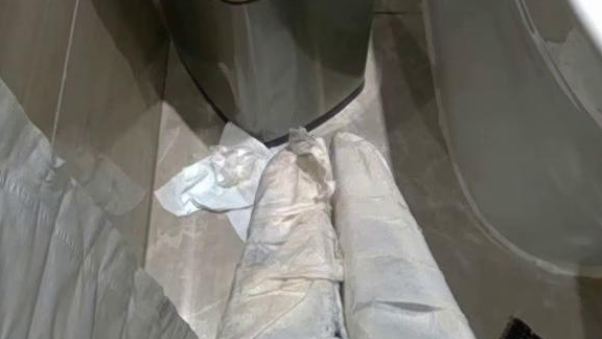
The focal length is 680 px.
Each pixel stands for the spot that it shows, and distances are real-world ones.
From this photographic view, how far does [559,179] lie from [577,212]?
1.78 inches

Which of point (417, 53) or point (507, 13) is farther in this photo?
point (417, 53)

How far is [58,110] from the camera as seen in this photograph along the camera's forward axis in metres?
0.518

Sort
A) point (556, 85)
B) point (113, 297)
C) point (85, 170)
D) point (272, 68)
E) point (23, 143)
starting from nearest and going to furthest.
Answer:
point (23, 143) < point (113, 297) < point (556, 85) < point (85, 170) < point (272, 68)

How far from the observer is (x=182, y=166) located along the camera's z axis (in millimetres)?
799

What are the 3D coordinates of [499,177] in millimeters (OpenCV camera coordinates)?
(207, 10, 727)

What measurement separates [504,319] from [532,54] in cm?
35.2

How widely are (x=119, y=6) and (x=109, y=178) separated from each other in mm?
171

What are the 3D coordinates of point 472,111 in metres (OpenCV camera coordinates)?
(0.182, -0.060, 0.737)

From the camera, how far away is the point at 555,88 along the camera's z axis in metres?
0.488

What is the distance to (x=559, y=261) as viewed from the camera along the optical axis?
754 mm

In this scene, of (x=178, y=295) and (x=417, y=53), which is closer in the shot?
(x=178, y=295)

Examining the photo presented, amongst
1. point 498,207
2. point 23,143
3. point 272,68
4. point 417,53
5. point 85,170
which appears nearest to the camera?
point 23,143

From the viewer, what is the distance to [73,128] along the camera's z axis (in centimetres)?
55.2

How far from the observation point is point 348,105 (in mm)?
850

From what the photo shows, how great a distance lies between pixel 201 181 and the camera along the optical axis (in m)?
0.785

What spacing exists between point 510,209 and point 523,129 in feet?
0.415

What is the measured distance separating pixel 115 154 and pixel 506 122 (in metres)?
0.381

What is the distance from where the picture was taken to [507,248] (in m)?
0.775

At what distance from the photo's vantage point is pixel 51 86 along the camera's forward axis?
1.659ft

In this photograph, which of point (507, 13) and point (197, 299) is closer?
point (507, 13)

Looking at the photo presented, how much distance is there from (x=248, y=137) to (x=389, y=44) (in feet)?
0.788

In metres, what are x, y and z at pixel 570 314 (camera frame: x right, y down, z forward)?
(0.290, 0.158, 0.744)
